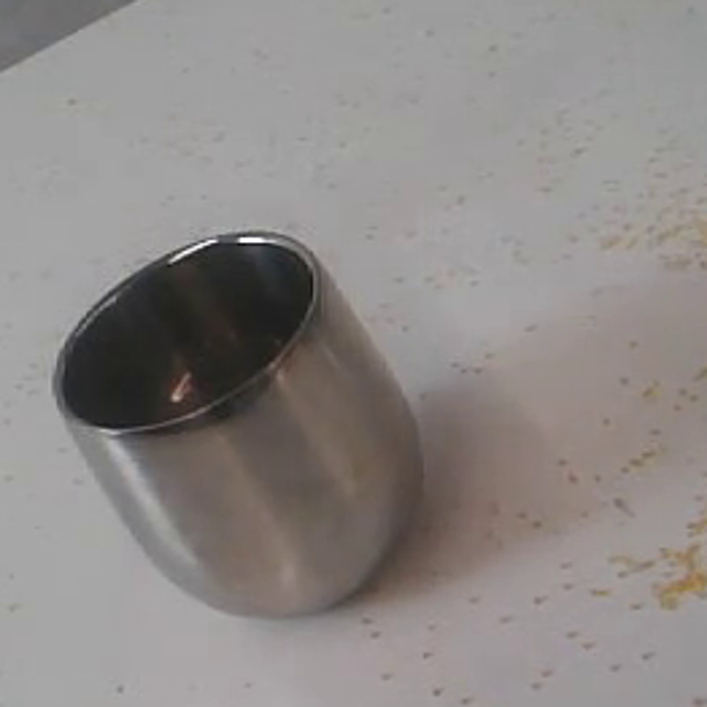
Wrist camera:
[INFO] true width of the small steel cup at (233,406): 6.8 cm
